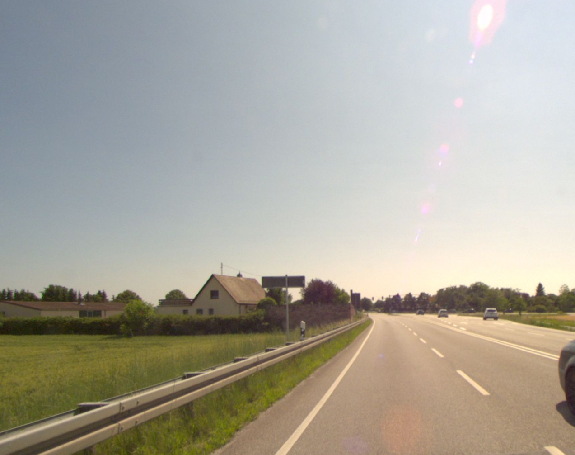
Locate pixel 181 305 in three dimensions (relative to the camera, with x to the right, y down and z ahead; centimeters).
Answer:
(-1547, 1213, 6788)

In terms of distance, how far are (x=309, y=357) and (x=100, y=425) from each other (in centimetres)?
923

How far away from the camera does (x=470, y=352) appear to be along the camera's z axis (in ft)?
45.0

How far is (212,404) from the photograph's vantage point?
659 cm

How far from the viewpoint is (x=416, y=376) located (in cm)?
925

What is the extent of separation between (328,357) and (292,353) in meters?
3.48

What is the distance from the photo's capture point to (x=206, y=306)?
65.7 meters

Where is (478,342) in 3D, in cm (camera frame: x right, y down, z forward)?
(872, 508, 1711)

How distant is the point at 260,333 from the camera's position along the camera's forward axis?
40946 millimetres

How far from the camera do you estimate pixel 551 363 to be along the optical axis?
5.30m

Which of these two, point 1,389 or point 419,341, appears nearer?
point 1,389

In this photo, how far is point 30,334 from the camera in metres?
54.1

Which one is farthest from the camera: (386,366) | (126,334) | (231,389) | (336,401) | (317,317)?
(126,334)

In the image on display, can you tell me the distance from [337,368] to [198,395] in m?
6.77

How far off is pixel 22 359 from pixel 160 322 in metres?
22.2

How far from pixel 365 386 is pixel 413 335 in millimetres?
17712

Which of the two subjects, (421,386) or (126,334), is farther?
(126,334)

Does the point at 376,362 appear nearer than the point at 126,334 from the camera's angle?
Yes

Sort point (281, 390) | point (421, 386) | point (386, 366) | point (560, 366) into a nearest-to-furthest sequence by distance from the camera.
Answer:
point (560, 366) → point (421, 386) → point (281, 390) → point (386, 366)

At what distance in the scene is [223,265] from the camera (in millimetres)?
67804

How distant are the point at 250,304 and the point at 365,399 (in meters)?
58.1

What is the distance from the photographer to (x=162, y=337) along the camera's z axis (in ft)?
147

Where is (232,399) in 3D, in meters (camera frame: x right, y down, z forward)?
(-0.90, 2.77, 6.74)
